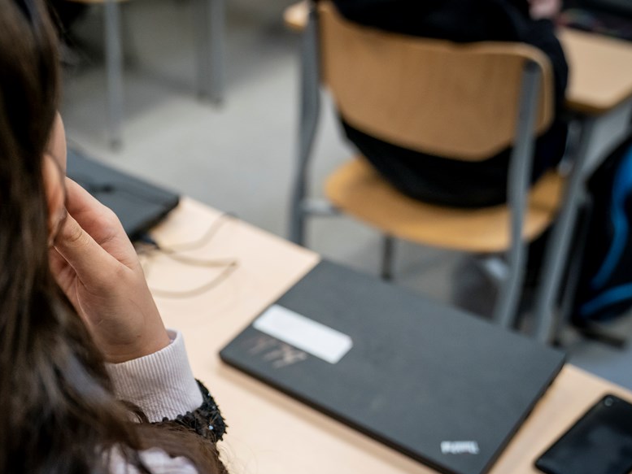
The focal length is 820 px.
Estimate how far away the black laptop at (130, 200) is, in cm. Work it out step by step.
Edge pixels: (67, 156), (178, 204)
Physical size ≈ 17.0 cm
Size in pixels = √((178 - 67)² + (204 - 156)²) = 121 px
Depth = focal length × physical size / size in pixels = 820 × 17.0 / 121 = 115.2 cm
